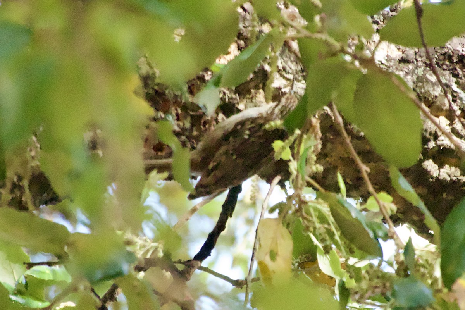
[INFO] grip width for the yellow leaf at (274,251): 24 millimetres
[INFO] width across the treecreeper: 50 millimetres
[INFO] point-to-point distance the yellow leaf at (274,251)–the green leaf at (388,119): 113 millimetres
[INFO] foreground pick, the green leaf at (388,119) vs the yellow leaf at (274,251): the green leaf
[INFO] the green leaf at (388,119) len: 58 millimetres
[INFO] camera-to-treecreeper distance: 320 millimetres
